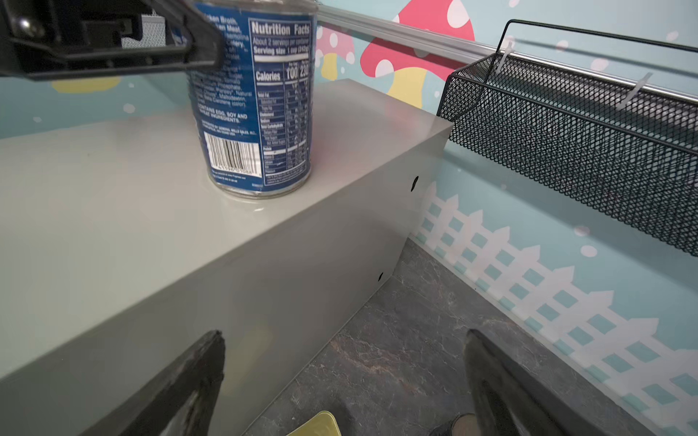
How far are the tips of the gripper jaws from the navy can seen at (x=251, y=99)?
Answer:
About 129 mm.
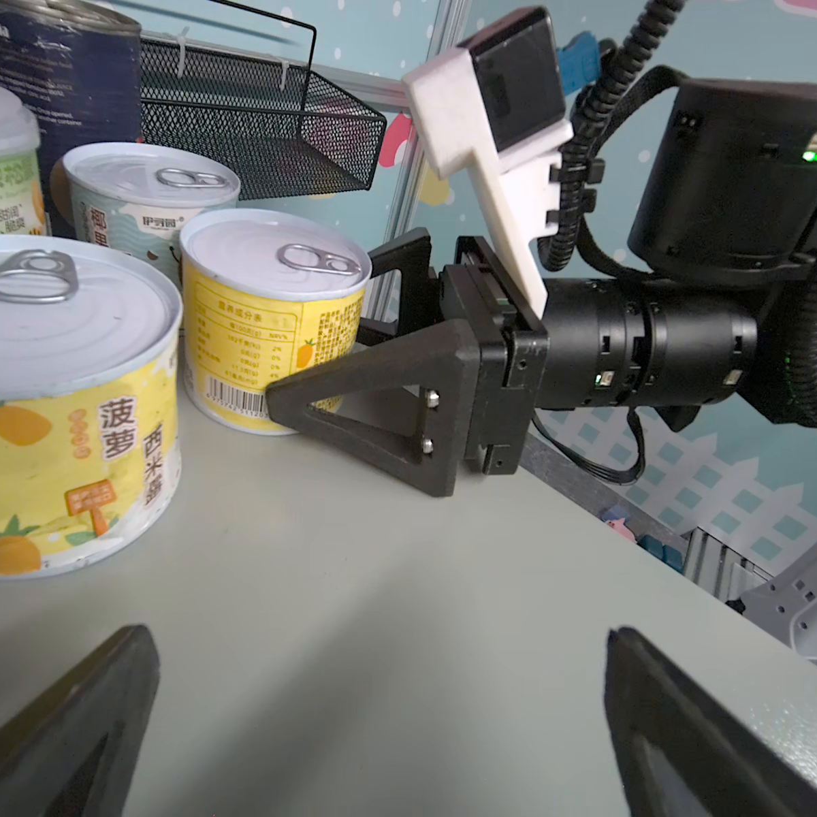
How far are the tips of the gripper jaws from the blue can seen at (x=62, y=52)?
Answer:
About 267 mm.
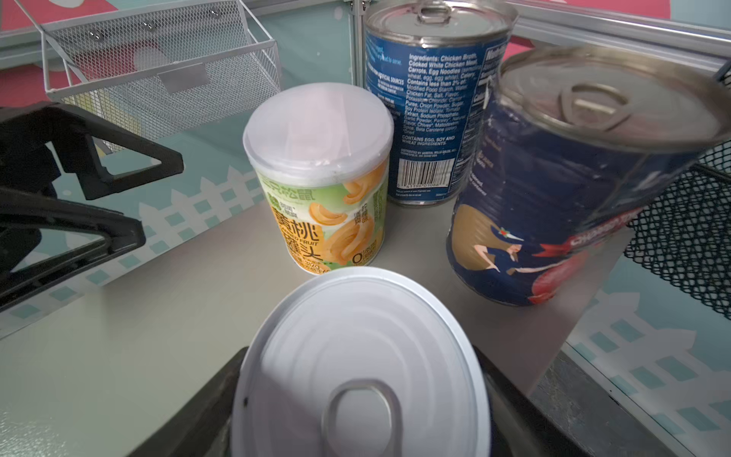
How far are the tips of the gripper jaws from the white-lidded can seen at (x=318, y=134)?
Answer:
About 92 mm.
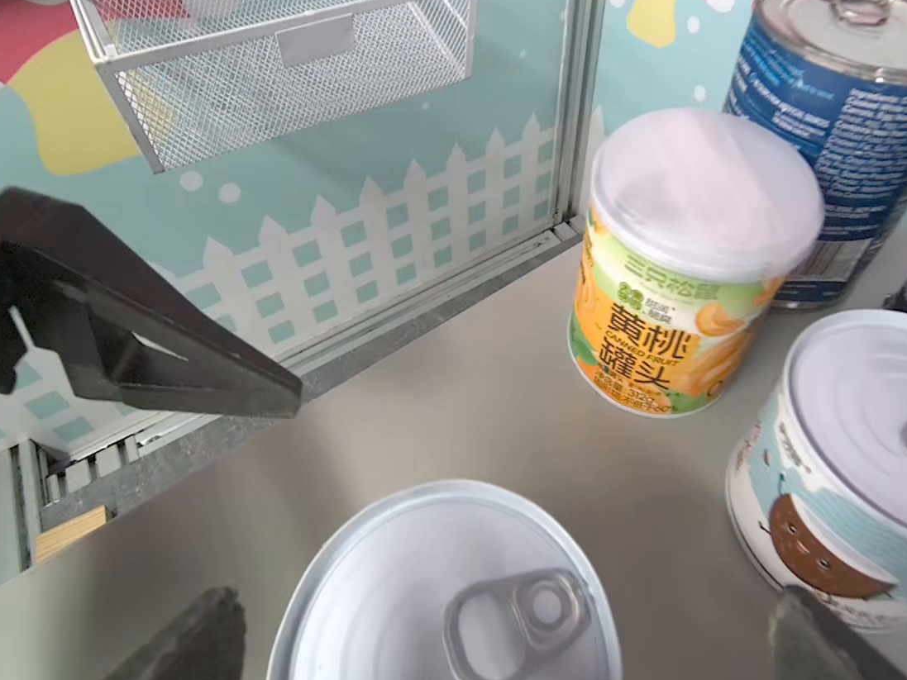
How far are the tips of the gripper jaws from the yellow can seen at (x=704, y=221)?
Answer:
About 123 mm.
